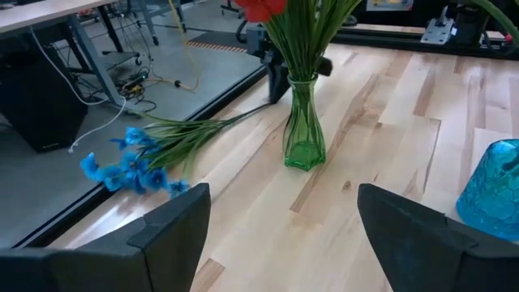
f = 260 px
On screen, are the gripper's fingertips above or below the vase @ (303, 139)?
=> In the photo, the gripper's fingertips are below the vase @ (303, 139).
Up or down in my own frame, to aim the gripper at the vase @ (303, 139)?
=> Shift down.
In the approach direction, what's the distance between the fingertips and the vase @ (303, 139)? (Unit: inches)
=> The vase @ (303, 139): 9in.
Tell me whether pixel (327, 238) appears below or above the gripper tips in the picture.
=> In the picture, pixel (327, 238) is below the gripper tips.
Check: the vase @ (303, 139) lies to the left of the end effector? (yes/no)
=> No
